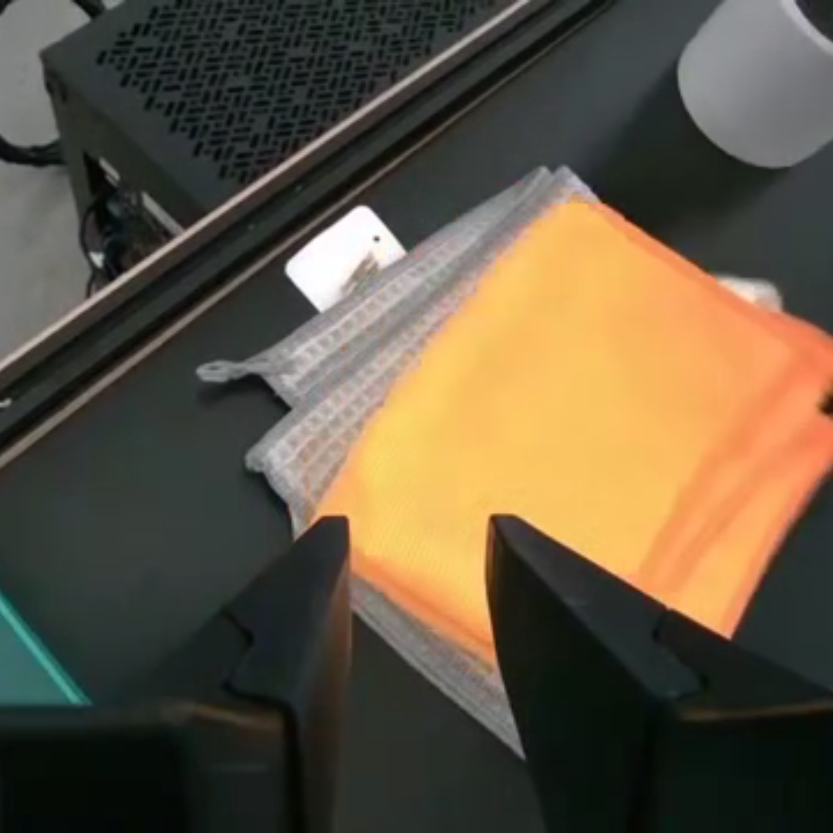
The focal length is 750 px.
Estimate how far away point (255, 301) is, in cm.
32.2
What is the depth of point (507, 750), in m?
0.289
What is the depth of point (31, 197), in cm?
121.2
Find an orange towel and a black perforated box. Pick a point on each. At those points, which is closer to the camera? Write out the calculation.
Orange towel: at (602, 413), depth ~ 31.1 cm
Black perforated box: at (200, 84), depth ~ 67.5 cm
Depths: 31.1 < 67.5
Answer: orange towel
